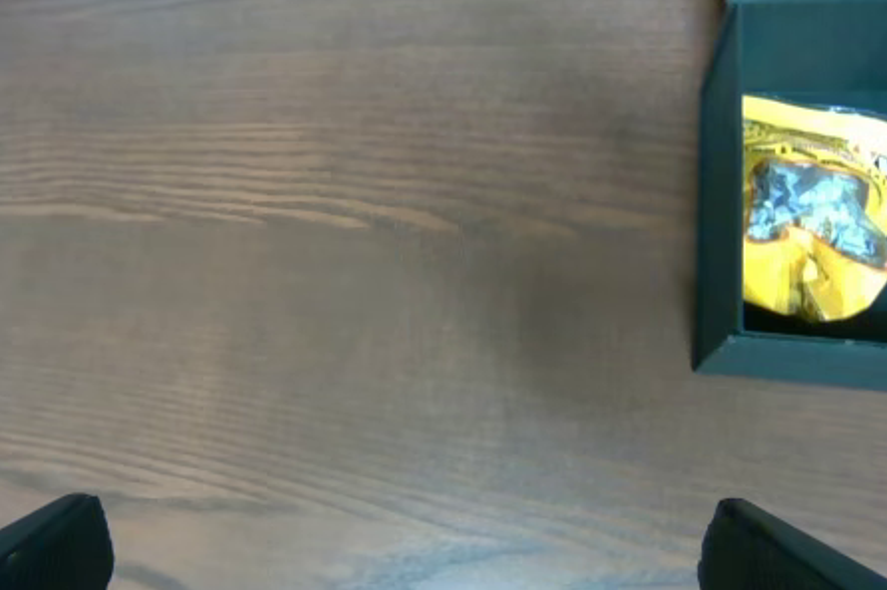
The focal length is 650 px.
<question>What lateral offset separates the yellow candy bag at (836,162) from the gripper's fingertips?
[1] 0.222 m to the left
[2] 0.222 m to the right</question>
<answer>[2] 0.222 m to the right</answer>
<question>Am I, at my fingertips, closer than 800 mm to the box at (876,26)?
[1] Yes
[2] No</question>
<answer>[1] Yes</answer>
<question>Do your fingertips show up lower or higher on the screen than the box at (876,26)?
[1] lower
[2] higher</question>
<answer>[1] lower</answer>
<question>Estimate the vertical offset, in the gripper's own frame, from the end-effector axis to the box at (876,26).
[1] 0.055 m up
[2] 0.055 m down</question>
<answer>[1] 0.055 m up</answer>
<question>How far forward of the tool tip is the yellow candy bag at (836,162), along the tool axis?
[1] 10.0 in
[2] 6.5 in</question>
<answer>[1] 10.0 in</answer>
